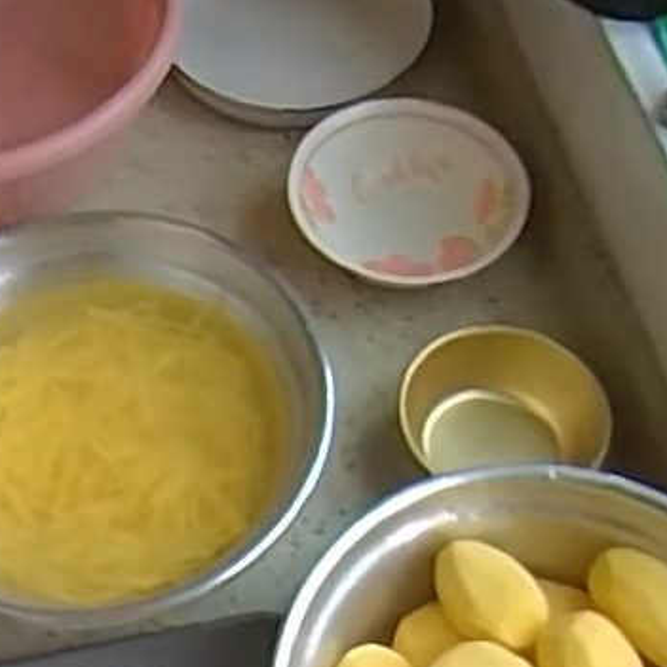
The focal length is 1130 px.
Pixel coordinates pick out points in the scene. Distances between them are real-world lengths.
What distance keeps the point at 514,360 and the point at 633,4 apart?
0.219 metres

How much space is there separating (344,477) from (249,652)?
0.128 metres

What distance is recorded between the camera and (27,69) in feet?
2.809

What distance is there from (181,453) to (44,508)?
0.083 m

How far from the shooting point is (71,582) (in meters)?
0.590

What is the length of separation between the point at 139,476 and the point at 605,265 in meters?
0.312

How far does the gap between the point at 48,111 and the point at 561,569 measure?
502mm

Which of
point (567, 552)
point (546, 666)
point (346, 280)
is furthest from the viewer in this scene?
point (346, 280)

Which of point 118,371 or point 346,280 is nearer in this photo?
point 118,371

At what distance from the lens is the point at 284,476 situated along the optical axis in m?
0.627

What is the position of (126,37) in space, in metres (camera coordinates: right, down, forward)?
(-0.147, -0.210, 0.802)

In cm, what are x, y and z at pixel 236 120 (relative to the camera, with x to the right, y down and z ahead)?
(-7.1, -15.4, 82.8)

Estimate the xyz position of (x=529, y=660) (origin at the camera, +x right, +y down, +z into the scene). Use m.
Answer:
(0.093, 0.157, 0.551)

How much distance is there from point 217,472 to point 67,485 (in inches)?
3.35

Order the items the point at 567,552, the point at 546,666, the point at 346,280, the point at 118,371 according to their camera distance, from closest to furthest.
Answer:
the point at 546,666 < the point at 567,552 < the point at 118,371 < the point at 346,280

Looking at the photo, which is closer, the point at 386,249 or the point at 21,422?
the point at 21,422

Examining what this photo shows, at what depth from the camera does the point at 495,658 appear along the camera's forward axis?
1.772 feet

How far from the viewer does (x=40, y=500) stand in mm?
617

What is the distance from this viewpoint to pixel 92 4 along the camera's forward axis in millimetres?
810

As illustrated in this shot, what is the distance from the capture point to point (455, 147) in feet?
2.593

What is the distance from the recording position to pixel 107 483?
0.622 meters

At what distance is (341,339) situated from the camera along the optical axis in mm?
733

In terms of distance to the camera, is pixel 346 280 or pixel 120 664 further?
pixel 346 280
